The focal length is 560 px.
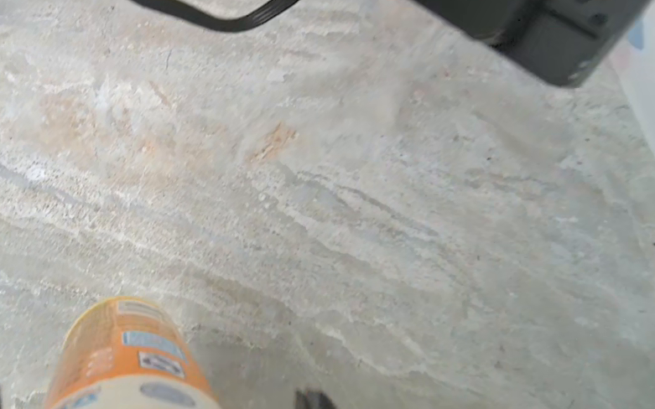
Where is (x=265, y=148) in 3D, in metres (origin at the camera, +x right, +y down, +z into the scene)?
(-0.057, -0.046, 0.502)

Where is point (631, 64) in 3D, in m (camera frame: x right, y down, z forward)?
(0.311, -0.148, 0.706)

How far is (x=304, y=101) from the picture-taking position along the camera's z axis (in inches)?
20.91

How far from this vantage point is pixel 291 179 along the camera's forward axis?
1.661 ft

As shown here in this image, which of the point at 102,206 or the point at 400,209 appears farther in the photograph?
the point at 400,209

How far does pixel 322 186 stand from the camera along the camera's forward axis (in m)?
0.518

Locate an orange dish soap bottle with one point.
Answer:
[120, 346]

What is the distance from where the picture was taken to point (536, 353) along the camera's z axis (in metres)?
0.566

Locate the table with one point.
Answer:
[352,209]

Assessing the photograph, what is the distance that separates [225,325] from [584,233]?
0.357 m

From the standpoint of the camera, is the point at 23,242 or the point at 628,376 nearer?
the point at 23,242

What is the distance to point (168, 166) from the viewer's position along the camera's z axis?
0.460 metres

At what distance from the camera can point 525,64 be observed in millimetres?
196

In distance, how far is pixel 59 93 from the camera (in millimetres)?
431

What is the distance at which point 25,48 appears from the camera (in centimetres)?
42.5

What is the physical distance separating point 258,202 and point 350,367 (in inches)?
5.41

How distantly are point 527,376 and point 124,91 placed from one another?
0.402m

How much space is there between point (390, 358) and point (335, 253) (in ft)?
0.277

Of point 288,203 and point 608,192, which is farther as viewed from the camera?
point 608,192
